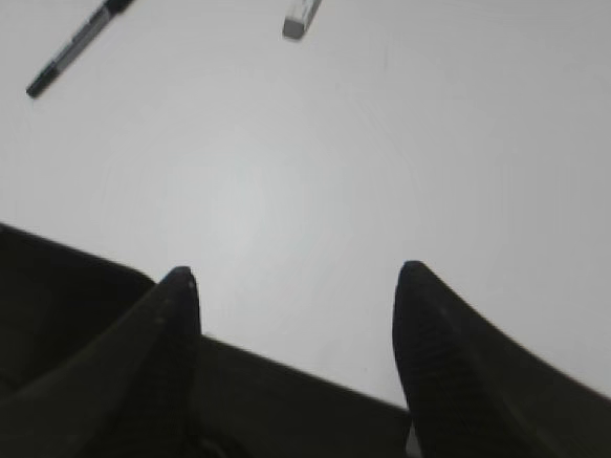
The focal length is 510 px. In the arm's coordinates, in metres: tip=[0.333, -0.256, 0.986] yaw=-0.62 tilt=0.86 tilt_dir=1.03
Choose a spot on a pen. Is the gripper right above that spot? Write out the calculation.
Pen: pixel (87, 30)
Spot straight below the gripper: (324, 384)
Offset right in the picture ≈ -0.180 m
Offset up in the picture ≈ 0.266 m
Picture right, in the arm's axes = (cos(yaw), sin(yaw)) = (cos(-0.62), sin(-0.62)) = (0.814, -0.581)
Picture up, in the arm's axes = (-sin(yaw), cos(yaw)) = (0.581, 0.814)
Move = offset right × picture right + offset up × picture up = -0.180 × (0.814, -0.581) + 0.266 × (0.581, 0.814) = (0.008, 0.321) m
Target = tip + move = (0.333, -0.256) + (0.008, 0.321) = (0.341, 0.065) m
Length of the move = √(0.008² + 0.321²) = 0.321 m
Lined up (within 0.02 m)? 0.321 ≥ 0.02, so no
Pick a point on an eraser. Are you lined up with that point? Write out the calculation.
Eraser: pixel (304, 1)
Spot straight below the gripper: (324, 384)
Offset right in the picture ≈ -0.007 m
Offset up in the picture ≈ 0.286 m
Picture right, in the arm's axes = (cos(yaw), sin(yaw)) = (cos(-0.62), sin(-0.62)) = (0.814, -0.581)
Picture up, in the arm's axes = (-sin(yaw), cos(yaw)) = (0.581, 0.814)
Move = offset right × picture right + offset up × picture up = -0.007 × (0.814, -0.581) + 0.286 × (0.581, 0.814) = (0.160, 0.237) m
Target = tip + move = (0.333, -0.256) + (0.160, 0.237) = (0.493, -0.019) m
Length of the move = √(0.160² + 0.237²) = 0.286 m
Lined up (within 0.02 m)? 0.286 ≥ 0.02, so no
